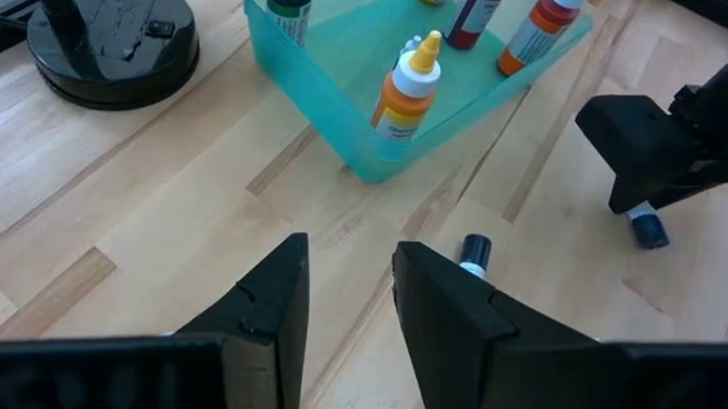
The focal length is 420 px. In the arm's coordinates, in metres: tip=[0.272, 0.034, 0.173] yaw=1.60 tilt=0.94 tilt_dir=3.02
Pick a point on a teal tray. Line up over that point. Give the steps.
Teal tray: pixel (328, 112)
Spot straight below the gripper: (278, 366)
Offset right in the picture ≈ 0.022 m
Offset up in the picture ≈ 0.165 m
Picture right, in the arm's axes = (cos(yaw), sin(yaw)) = (cos(1.60), sin(1.60)) = (-0.029, 1.000)
Picture up, in the arm's axes = (-sin(yaw), cos(yaw)) = (-1.000, -0.029)
Move = offset right * picture right + offset up * picture up = 0.022 * (-0.029, 1.000) + 0.165 * (-1.000, -0.029) = (-0.166, 0.017) m
Target = tip + move = (0.272, 0.034) + (-0.166, 0.017) = (0.106, 0.051) m
Distance to move = sqrt((-0.166)^2 + 0.017^2) = 0.167 m
Lined up already (within 0.02 m)? 0.167 >= 0.02, so no
